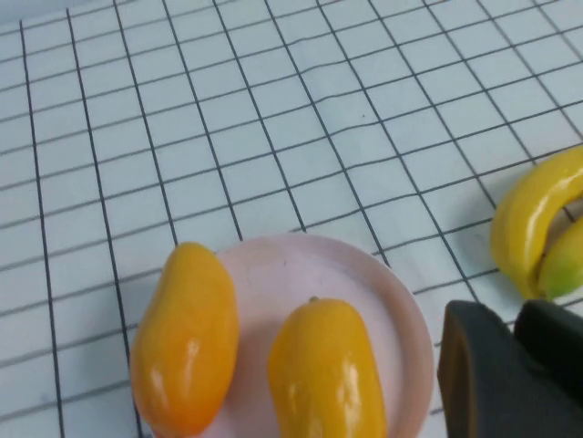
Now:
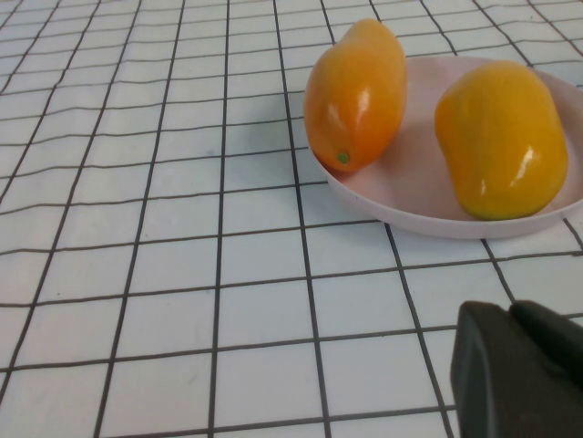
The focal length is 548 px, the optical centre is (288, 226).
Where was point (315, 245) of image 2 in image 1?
out of view
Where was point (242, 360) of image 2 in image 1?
out of view
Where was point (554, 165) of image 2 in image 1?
out of view
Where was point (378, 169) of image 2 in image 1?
[220, 410]
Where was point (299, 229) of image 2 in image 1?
out of view
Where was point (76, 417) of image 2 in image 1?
out of view
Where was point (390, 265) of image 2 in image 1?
out of view
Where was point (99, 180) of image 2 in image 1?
out of view
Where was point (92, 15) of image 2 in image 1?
out of view
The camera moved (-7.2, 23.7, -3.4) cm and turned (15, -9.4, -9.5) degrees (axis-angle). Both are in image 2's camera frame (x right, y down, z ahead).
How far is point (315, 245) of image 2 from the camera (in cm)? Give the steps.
In image 1: out of view, so can't triangulate
Estimated depth ≈ 30.7 cm
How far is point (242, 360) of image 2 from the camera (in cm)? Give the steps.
In image 1: out of view, so can't triangulate
Estimated depth ≈ 25.5 cm
